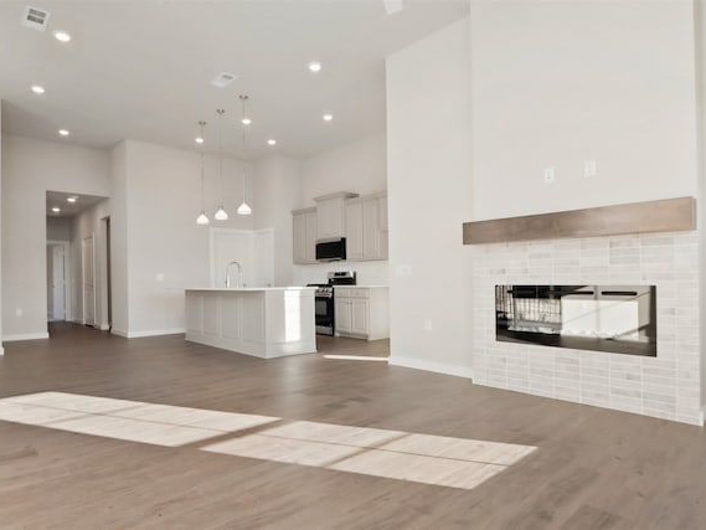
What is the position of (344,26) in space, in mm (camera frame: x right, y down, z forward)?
(-91, -2441, 4585)

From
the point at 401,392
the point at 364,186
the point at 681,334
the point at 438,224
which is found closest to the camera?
the point at 681,334

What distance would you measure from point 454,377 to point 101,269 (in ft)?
27.4

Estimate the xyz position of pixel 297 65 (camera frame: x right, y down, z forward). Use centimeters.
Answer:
(-67, -240, 537)

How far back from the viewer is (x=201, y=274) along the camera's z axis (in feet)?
29.1

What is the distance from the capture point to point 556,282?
366cm

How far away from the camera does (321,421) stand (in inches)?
120

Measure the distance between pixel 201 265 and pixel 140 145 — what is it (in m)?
2.47

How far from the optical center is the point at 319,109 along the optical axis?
6771 mm

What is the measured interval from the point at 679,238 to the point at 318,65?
13.5 ft

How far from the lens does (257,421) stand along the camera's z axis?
10.1 feet

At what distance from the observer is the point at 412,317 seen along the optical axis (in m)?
4.92

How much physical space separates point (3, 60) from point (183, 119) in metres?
2.40

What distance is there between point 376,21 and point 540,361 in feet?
11.7

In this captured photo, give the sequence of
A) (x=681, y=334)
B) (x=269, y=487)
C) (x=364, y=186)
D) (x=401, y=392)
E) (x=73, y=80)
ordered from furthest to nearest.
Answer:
(x=364, y=186)
(x=73, y=80)
(x=401, y=392)
(x=681, y=334)
(x=269, y=487)

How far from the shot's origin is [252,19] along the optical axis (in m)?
4.40

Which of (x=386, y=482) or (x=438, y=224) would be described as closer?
(x=386, y=482)

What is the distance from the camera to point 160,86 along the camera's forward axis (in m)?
5.86

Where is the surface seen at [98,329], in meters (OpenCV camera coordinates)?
(-5.37, 1.36, 9.32)

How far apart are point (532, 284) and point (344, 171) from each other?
5411 mm

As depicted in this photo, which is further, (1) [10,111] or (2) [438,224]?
(1) [10,111]

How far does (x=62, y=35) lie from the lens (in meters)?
4.58
